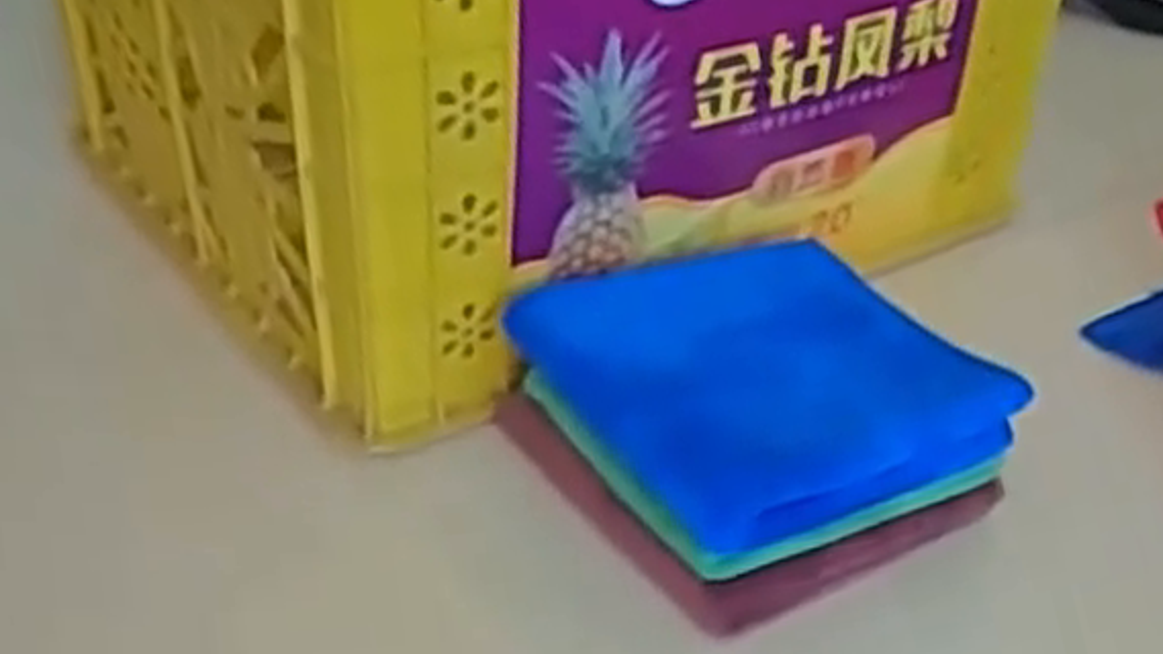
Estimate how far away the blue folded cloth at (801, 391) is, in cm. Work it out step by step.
Edges: (504, 314), (1030, 401)
Physical size: about 23.9 cm
Apparent size = sqrt((1030 - 504)^2 + (401 - 314)^2) = 533 px
Focal length: about 1590 px
Distance = focal length * physical size / apparent size = 1590 * 23.9 / 533 = 71.3 cm
